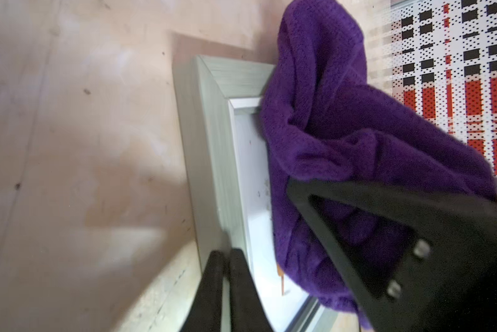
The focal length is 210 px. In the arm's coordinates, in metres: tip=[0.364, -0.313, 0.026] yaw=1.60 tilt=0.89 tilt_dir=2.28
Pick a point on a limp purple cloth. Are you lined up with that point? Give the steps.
Limp purple cloth: pixel (340, 132)
Spot straight below the gripper: (201, 249)
Gap right in the image ≈ 0.066 m
Gap up in the image ≈ 0.056 m
Image right, in the arm's axes = (cos(yaw), sin(yaw)) = (cos(1.60), sin(1.60)) = (-0.029, 1.000)
Image up, in the arm's axes = (-sin(yaw), cos(yaw)) = (-1.000, -0.029)
Move = gap right × image right + gap up × image up = 0.066 × (-0.029, 1.000) + 0.056 × (-1.000, -0.029) = (-0.058, 0.064) m
New position = tip + move = (0.364, -0.313) + (-0.058, 0.064) = (0.306, -0.249) m
Distance to move = √((-0.058)² + 0.064²) = 0.086 m
Lined up (within 0.02 m)? 0.086 ≥ 0.02, so no
